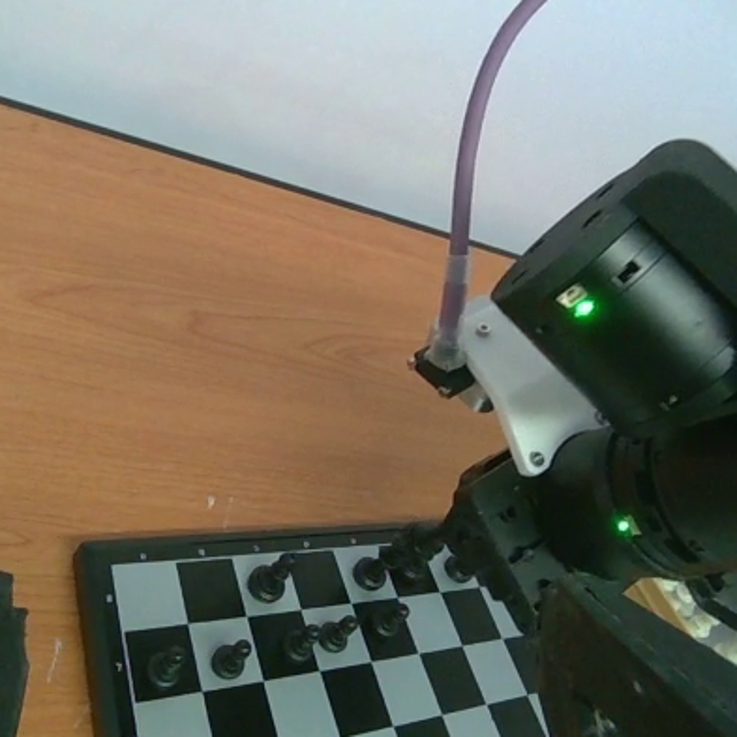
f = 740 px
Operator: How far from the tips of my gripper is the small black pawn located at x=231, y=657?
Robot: 26.6cm
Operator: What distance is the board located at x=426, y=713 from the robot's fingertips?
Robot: 32.0cm
